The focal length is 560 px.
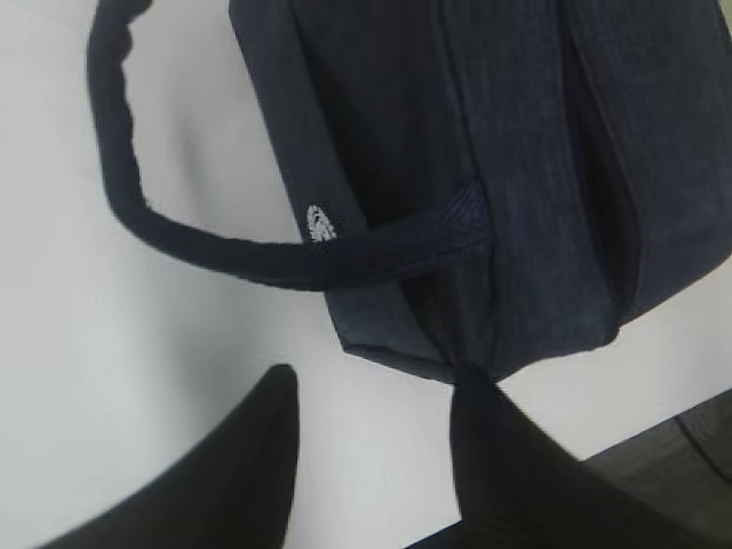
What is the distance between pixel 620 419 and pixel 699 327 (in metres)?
0.090

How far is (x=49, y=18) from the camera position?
326 mm

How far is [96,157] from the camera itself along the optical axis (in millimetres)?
327

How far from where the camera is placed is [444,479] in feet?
1.199

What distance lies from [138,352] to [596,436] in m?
0.305

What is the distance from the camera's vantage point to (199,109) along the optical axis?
1.121ft

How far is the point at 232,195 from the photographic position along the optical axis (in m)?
0.343

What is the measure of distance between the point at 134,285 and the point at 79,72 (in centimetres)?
12.7

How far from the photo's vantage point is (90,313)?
1.057 feet

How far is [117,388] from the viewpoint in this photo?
323 mm

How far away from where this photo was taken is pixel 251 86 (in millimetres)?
349

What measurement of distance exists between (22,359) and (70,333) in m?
0.028

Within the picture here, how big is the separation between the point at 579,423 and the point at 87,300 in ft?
1.066

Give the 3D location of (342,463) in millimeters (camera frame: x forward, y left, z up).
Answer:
(351, 14, -129)

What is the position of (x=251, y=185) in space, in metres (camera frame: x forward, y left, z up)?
(0.346, 0.070, 0.043)

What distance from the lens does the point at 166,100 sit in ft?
1.108

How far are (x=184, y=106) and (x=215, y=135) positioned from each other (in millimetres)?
24

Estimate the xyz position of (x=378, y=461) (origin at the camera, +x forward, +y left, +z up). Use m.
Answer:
(0.356, -0.008, -0.130)
